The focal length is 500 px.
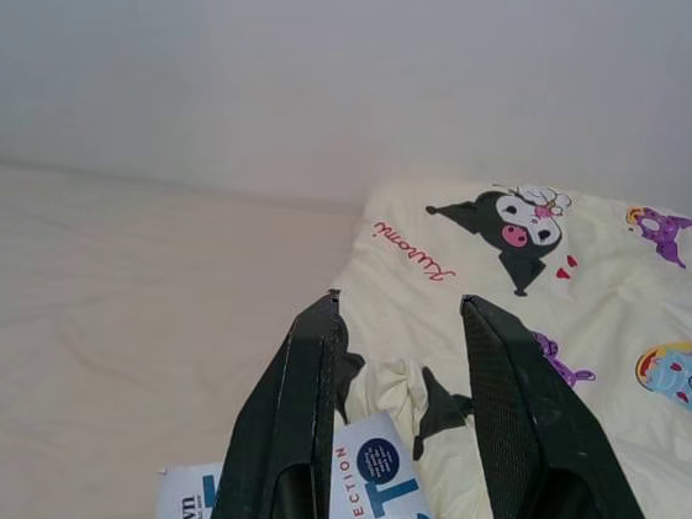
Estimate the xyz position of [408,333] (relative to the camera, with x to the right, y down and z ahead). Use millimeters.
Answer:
(78, 92, 622)

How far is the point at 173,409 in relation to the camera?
1.923 feet

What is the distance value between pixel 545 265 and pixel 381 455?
461 mm

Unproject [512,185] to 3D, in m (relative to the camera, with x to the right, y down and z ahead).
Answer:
(0.301, -0.134, 0.893)

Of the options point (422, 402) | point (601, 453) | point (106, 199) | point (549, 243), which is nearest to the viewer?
point (601, 453)

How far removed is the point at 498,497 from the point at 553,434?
0.78 inches

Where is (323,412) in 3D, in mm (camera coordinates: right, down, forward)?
(-3, 23, 76)

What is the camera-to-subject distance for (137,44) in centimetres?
91.9

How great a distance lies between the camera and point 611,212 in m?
0.831

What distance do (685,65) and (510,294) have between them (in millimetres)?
486

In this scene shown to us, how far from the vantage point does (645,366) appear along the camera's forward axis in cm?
59.2

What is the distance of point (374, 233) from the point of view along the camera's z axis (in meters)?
0.786

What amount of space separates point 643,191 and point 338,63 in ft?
1.944

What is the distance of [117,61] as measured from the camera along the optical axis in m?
0.945

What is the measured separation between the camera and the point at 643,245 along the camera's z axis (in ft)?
2.573

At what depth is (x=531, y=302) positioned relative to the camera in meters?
0.690

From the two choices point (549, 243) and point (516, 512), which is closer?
point (516, 512)

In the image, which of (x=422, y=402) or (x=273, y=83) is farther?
(x=273, y=83)

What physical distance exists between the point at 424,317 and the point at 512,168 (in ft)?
1.333

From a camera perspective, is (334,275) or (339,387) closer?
(339,387)

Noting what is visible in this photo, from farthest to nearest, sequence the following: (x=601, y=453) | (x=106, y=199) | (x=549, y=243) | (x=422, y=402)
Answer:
(x=106, y=199) → (x=549, y=243) → (x=422, y=402) → (x=601, y=453)

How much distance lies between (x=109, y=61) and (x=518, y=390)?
3.525 feet

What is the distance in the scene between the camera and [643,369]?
1.930 ft
